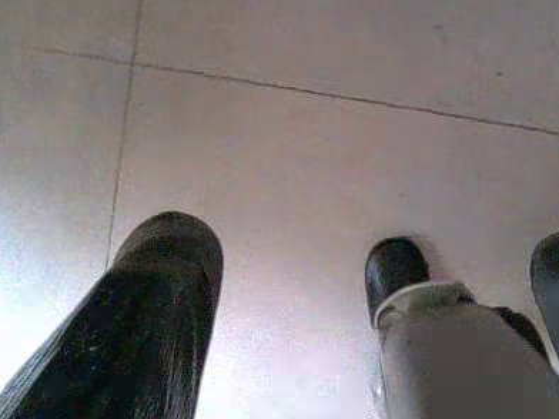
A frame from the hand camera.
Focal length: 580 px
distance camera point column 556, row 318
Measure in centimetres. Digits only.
9.3
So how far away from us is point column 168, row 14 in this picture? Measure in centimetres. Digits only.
62.0
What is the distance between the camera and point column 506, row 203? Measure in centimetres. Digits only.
59.1
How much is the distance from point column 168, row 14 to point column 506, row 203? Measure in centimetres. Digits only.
40.4
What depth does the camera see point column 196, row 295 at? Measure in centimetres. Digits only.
8.5
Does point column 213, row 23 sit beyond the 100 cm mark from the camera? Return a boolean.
false
